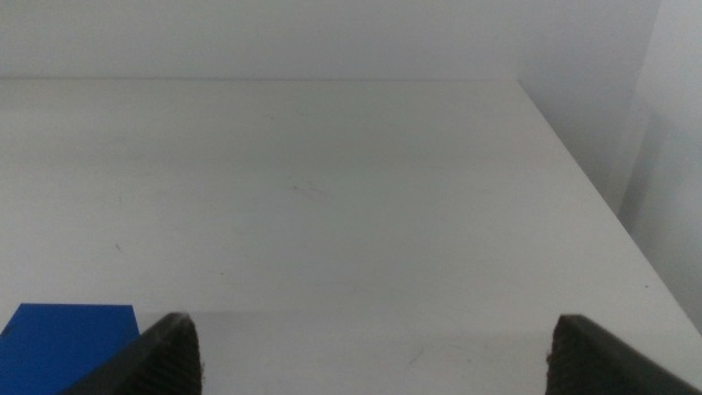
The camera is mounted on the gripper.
### The blue cube at x=45, y=353 or the surface at x=553, y=149: which one is farther away from the camera? Tell me briefly.
The surface at x=553, y=149, by depth.

### Camera-to-surface at x=567, y=266 range (inches)? Tell me briefly.
15 in from the camera.

### Could you check if the surface at x=691, y=208 is closer to the camera than 10 in?
Nope

### The surface at x=317, y=13 vs the surface at x=297, y=345: is the first one farther from the camera?
Yep

### Of the surface at x=602, y=223 and the surface at x=675, y=53, which is a longer way from the camera? Answer in a sentence.
The surface at x=675, y=53 is further.

### How far apart, point to point, are the surface at x=675, y=53 and the surface at x=553, y=149 (inches)? Tell me briefly.
Roughly 8 in.

### If you measured straight from the blue cube at x=45, y=353 to the surface at x=602, y=223 with a ruler, what would you get (inches)? Answer in a sentence.
It comes to 14 in.

